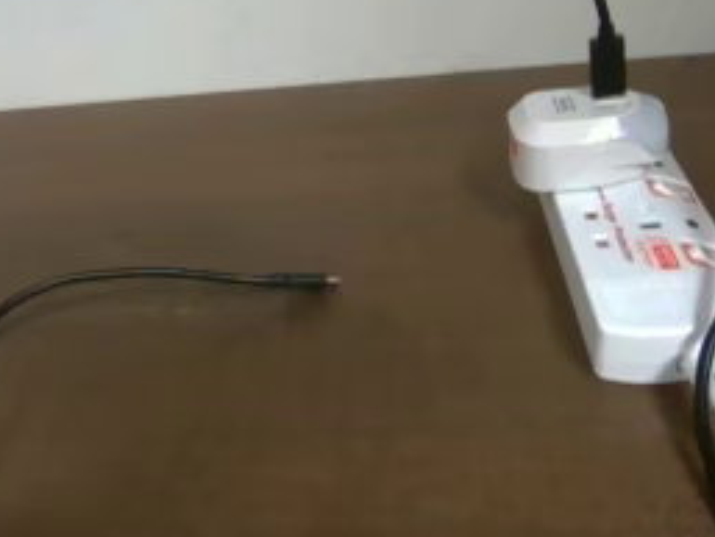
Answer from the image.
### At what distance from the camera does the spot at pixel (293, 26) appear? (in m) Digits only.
0.594

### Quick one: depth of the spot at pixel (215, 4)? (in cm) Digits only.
58.5

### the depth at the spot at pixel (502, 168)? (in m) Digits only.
0.506

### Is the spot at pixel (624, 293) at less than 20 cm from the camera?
no

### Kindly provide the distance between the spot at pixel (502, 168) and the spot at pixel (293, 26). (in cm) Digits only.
18.4

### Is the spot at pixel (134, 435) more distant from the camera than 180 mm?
yes

